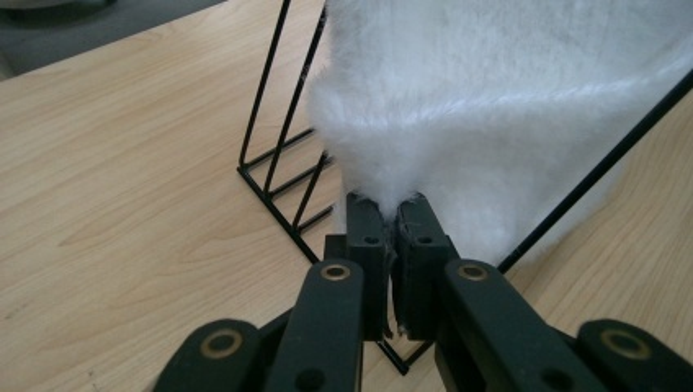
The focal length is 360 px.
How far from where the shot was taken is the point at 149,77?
0.295 meters

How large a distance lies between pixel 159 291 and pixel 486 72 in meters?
0.191

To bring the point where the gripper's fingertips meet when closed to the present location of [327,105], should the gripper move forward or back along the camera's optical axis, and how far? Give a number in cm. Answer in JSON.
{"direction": "back", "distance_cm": 2.1}

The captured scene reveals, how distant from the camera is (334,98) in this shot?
3.63 inches

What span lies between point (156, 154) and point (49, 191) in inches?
2.66

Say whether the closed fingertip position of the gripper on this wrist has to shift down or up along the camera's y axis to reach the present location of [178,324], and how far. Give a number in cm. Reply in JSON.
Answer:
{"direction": "down", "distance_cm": 5.9}

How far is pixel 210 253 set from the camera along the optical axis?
0.677ft

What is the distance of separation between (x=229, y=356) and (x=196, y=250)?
17.0 centimetres

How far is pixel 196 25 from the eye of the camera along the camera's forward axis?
13.37 inches

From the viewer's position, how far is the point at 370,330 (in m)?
0.079

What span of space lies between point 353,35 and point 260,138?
0.588ft

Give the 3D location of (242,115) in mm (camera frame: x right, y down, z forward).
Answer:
(-80, -62, 272)

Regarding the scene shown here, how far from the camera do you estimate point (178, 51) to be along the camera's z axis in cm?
31.6

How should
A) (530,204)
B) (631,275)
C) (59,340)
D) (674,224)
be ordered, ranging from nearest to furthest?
1. (530,204)
2. (59,340)
3. (631,275)
4. (674,224)

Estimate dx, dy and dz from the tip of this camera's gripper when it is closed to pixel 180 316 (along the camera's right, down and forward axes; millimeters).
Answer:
(-97, 56, 73)

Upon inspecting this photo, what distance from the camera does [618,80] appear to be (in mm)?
90

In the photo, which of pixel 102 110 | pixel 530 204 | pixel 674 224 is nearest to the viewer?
pixel 530 204

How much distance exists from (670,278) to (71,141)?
0.398 m

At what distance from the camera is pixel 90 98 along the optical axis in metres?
0.279

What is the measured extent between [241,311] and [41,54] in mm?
1537

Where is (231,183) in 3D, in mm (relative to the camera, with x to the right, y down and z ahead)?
(-77, -8, 235)

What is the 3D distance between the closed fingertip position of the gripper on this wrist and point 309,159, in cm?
14.3

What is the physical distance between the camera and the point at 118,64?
304 millimetres

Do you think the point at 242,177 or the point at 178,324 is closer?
the point at 178,324

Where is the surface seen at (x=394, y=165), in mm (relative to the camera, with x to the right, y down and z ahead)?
(13, -8, 93)

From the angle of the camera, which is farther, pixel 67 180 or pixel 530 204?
pixel 67 180

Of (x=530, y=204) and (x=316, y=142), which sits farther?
(x=316, y=142)
